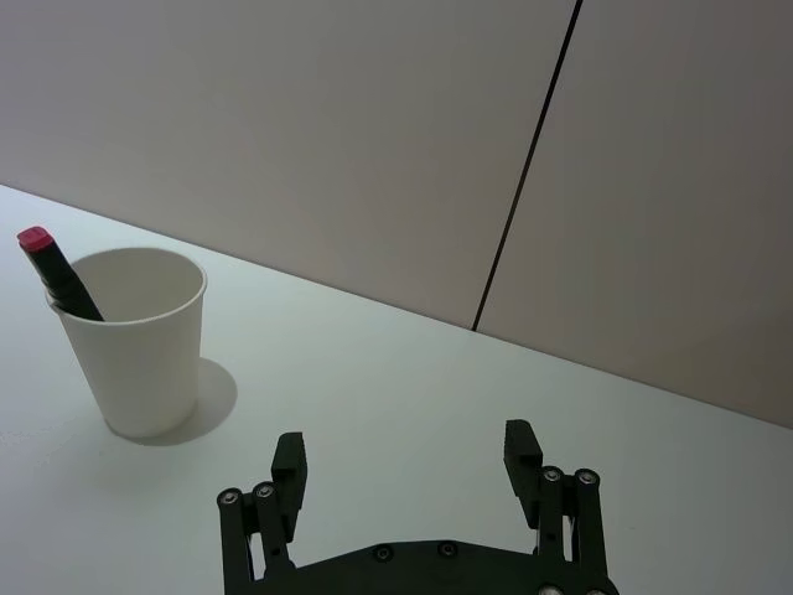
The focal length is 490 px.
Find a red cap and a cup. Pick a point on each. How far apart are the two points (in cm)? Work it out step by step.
Red cap: at (34, 238), depth ~ 24.1 cm
Cup: at (136, 356), depth ~ 28.7 cm
Offset in the image plane ~ 7.0 cm
Depth offset = 28.7 - 24.1 = 4.6 cm
Total distance = sqrt(offset in the image plane**2 + depth offset**2) = sqrt(7.0**2 + 4.6**2) = 8.4 cm
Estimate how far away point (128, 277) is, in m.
0.333
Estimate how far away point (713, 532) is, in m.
0.369
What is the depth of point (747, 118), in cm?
34.3
